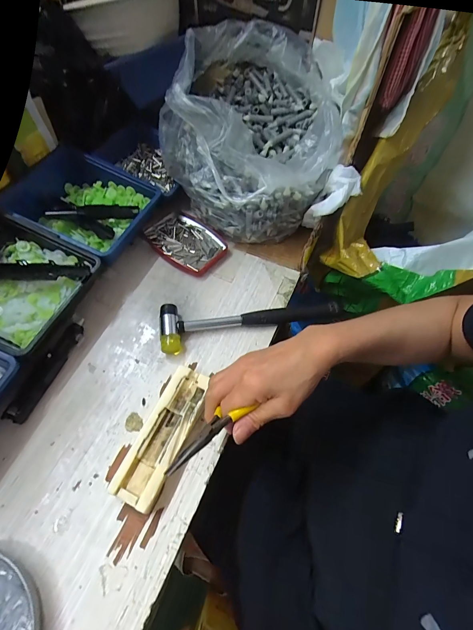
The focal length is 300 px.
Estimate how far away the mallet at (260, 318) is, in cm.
38.5
